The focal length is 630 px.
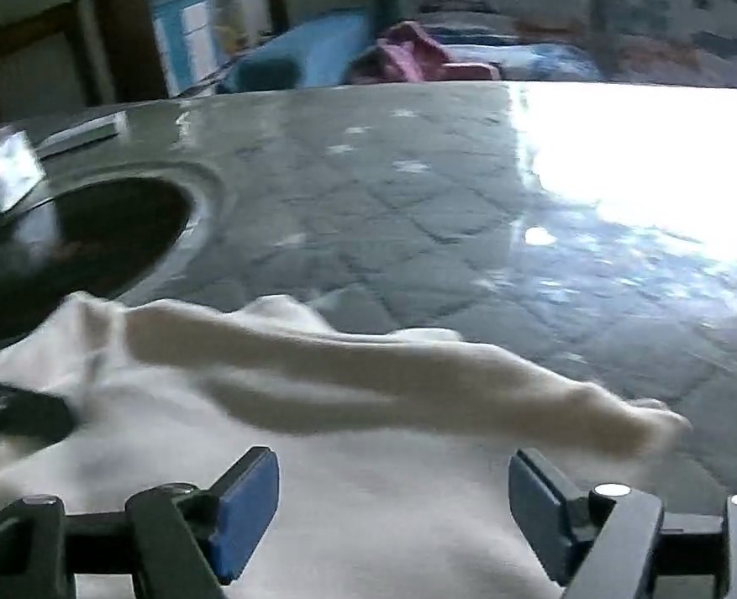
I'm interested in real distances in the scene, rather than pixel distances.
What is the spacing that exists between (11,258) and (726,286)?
0.509 metres

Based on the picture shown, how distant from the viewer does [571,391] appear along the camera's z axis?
20.7cm

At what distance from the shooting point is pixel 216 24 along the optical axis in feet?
12.513

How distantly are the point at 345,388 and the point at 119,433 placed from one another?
0.095 meters

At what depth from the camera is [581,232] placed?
34.8 cm

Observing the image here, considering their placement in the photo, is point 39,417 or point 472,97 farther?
point 472,97

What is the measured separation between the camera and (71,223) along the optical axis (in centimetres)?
48.1

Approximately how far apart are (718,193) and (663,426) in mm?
252

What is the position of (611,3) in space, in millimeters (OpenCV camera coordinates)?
(719, -894, 1619)

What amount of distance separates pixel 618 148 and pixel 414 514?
35.1 cm

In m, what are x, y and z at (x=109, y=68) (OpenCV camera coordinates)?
(-1.165, -1.033, 2.487)

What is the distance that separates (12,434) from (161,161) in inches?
15.28

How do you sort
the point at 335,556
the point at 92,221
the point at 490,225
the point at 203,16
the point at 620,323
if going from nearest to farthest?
1. the point at 335,556
2. the point at 620,323
3. the point at 490,225
4. the point at 92,221
5. the point at 203,16

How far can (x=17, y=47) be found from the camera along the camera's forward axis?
2160 millimetres

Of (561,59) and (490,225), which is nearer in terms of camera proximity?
(490,225)

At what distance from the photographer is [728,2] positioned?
4.839 ft

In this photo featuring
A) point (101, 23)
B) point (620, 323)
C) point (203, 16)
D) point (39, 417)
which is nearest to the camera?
point (39, 417)

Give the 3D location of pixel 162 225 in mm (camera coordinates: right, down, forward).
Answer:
(-154, -55, 445)

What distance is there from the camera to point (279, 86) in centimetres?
140.8

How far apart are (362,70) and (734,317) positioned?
1547mm

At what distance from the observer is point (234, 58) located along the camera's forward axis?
4.260 metres

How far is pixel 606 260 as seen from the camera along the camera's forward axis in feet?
1.059

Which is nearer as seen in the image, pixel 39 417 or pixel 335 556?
pixel 335 556
